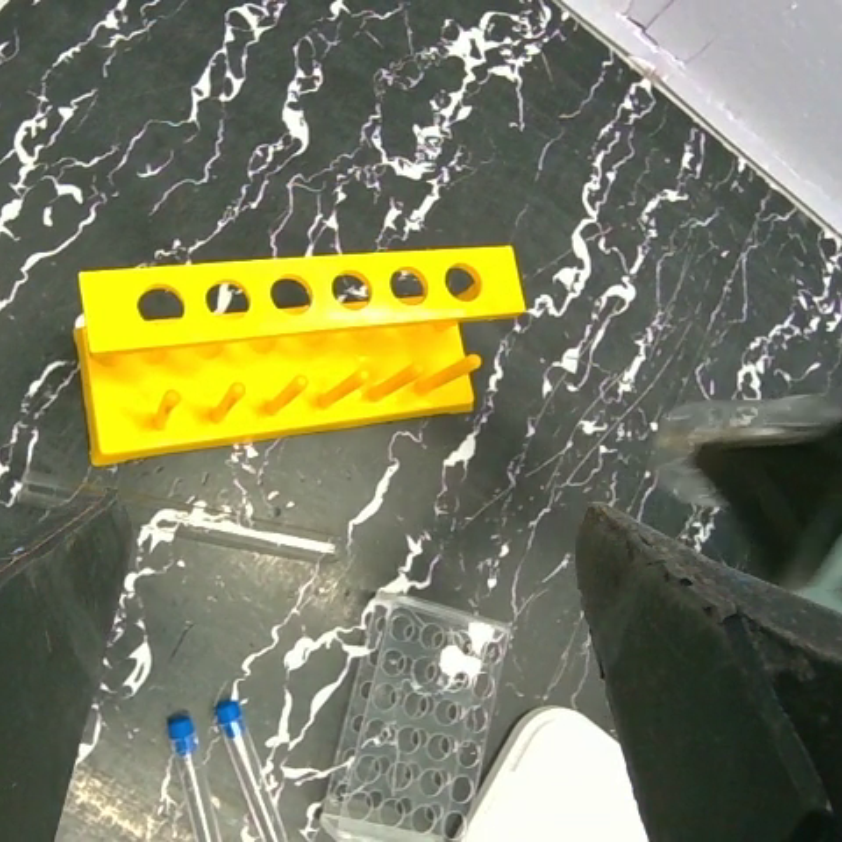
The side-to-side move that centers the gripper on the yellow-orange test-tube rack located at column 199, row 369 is 3.5 in left.
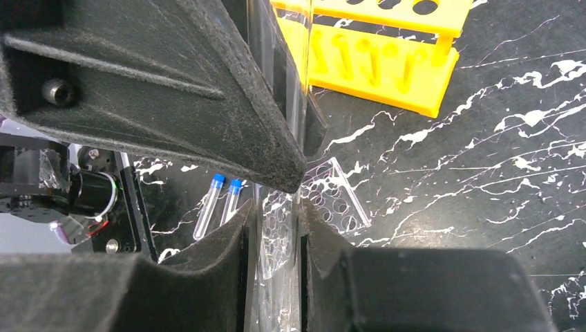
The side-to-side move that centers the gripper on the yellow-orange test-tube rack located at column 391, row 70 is 4.7 in right.
